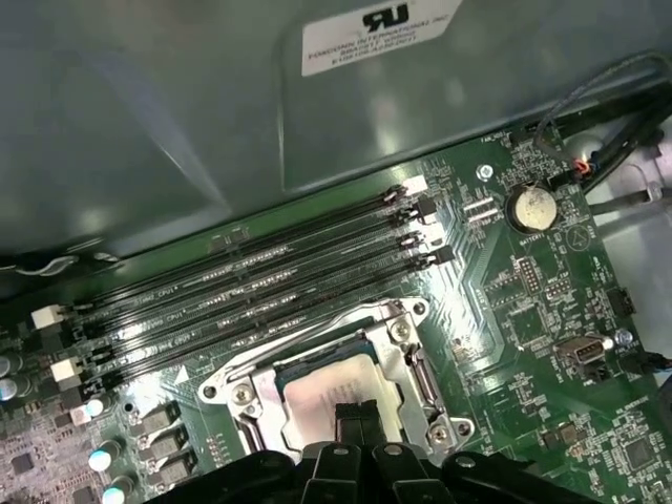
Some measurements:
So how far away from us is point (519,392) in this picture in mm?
approx. 185 mm
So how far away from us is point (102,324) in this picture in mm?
approx. 163 mm
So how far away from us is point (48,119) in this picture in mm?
approx. 66 mm
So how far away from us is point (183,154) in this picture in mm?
approx. 97 mm
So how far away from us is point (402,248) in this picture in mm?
approx. 180 mm
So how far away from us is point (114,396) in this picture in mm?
approx. 165 mm
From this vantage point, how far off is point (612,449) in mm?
approx. 189 mm
